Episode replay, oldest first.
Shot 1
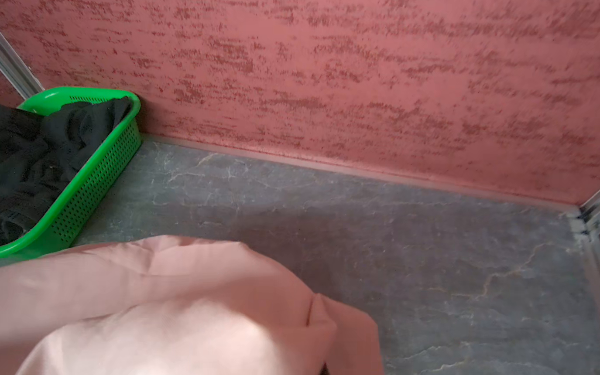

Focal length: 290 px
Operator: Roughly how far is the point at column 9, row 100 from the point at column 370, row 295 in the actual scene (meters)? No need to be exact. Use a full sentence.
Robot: The vector from the point at column 9, row 100 to the point at column 370, row 295 has a length of 0.88 metres.
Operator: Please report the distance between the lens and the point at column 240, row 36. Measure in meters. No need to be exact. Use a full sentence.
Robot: The distance from the camera to the point at column 240, row 36 is 0.47 metres.
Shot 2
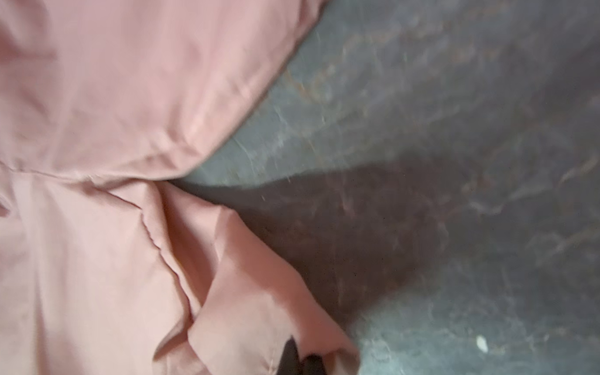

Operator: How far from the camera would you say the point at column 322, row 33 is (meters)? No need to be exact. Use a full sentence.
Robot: The z-distance from the camera to the point at column 322, row 33 is 0.16 metres.
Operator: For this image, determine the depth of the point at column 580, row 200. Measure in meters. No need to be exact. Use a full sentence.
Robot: The distance between the lens and the point at column 580, row 200 is 0.12 metres.
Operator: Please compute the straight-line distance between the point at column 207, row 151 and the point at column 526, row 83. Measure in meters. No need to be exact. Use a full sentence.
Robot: A string stretched from the point at column 207, row 151 to the point at column 526, row 83 would measure 0.16 metres.
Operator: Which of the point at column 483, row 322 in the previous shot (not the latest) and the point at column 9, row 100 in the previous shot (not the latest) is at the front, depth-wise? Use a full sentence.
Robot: When the point at column 483, row 322 in the previous shot (not the latest) and the point at column 9, row 100 in the previous shot (not the latest) are compared by distance to the camera, the closer is the point at column 483, row 322 in the previous shot (not the latest).
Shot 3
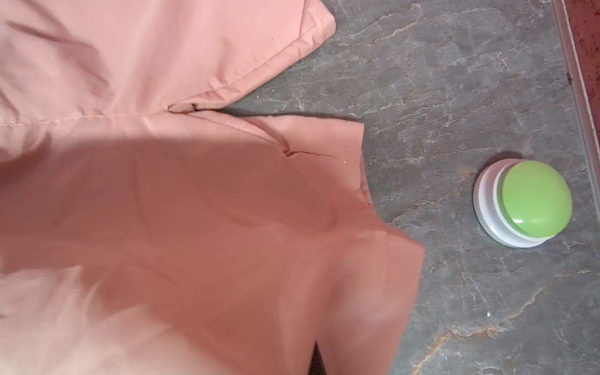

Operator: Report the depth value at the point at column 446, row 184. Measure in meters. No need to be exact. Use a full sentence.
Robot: From where the picture was taken, the point at column 446, row 184 is about 0.32 metres away.
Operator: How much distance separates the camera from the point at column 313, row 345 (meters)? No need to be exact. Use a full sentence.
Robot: The camera sees the point at column 313, row 345 at a depth of 0.09 metres.
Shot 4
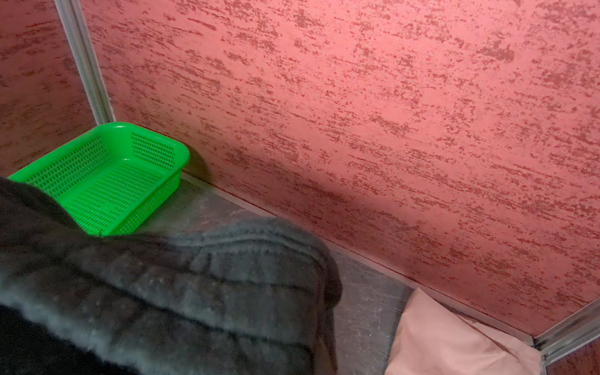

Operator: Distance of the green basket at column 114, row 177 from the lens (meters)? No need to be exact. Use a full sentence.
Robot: In camera coordinates, the green basket at column 114, row 177 has a depth of 0.76 metres.
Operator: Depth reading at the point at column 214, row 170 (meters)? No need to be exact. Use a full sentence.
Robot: The depth of the point at column 214, row 170 is 0.78 metres.
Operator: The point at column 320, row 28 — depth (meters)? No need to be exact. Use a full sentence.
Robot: Relative to the camera, the point at column 320, row 28 sits at a depth of 0.47 metres.
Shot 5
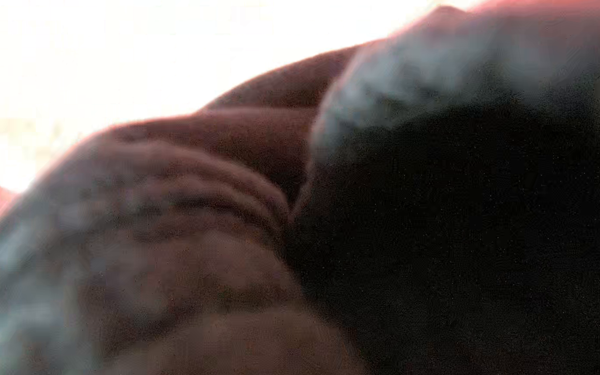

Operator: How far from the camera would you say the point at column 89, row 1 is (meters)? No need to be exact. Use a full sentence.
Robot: From the viewpoint of this photo, the point at column 89, row 1 is 0.33 metres away.
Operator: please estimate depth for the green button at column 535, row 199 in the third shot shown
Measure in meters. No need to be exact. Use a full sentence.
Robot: Judging by eye, the green button at column 535, row 199 in the third shot shown is 0.28 metres from the camera.
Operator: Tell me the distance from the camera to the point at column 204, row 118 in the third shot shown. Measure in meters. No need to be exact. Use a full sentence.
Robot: The point at column 204, row 118 in the third shot shown sits 0.29 metres from the camera.
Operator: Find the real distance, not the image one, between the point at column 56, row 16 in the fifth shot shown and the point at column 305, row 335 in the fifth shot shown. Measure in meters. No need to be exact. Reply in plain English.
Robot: Straight-line distance, the point at column 56, row 16 in the fifth shot shown to the point at column 305, row 335 in the fifth shot shown: 0.48 metres.
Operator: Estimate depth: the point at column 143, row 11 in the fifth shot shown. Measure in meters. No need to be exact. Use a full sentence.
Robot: Along the camera's viewing axis, the point at column 143, row 11 in the fifth shot shown is 0.32 metres out.
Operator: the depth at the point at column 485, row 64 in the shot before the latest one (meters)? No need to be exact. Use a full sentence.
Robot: The estimated depth of the point at column 485, row 64 in the shot before the latest one from the camera is 0.41 metres.
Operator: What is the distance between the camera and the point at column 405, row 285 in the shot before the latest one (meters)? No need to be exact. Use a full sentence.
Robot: The point at column 405, row 285 in the shot before the latest one sits 0.67 metres from the camera.
